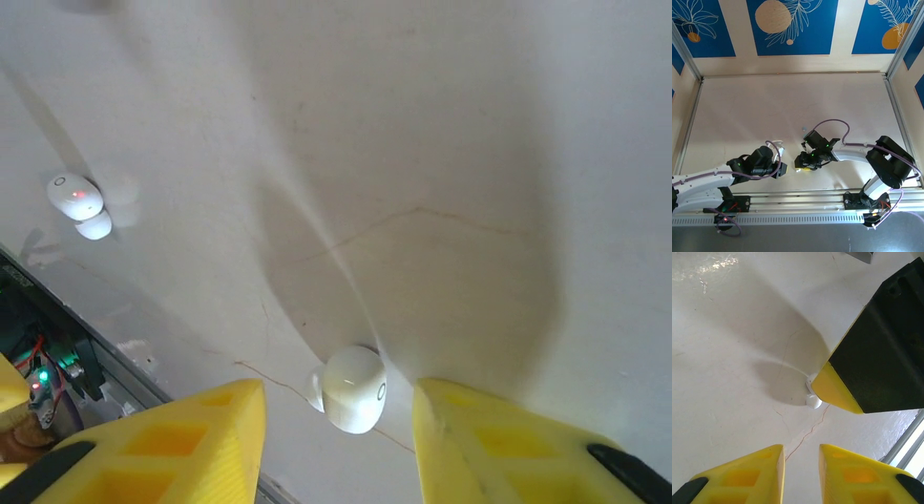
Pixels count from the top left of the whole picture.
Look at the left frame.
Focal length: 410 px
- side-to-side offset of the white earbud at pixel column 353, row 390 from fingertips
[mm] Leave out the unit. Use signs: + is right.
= +3
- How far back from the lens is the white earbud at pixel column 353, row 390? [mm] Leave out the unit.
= 92
